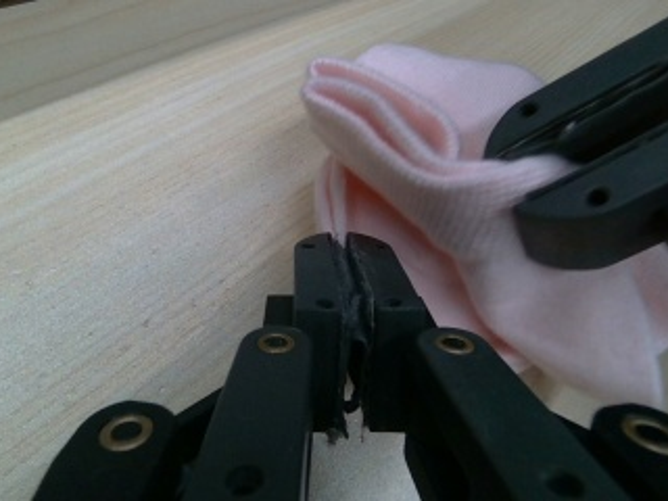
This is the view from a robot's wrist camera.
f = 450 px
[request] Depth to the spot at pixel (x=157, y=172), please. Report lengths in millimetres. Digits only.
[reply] 120
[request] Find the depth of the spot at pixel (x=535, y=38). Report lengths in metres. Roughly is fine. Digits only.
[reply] 0.23
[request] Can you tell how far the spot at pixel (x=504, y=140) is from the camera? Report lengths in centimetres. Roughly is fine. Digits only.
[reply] 9
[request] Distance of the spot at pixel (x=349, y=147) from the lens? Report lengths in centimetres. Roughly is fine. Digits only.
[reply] 9
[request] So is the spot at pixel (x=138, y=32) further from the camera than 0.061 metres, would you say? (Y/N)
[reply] Y.
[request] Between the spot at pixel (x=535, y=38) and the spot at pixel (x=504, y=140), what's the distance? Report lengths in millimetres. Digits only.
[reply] 174
